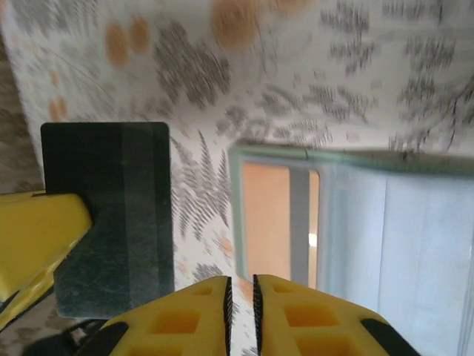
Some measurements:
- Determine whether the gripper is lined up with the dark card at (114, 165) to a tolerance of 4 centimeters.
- Nope
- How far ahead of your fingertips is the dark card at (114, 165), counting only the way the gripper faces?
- 3.8 centimeters
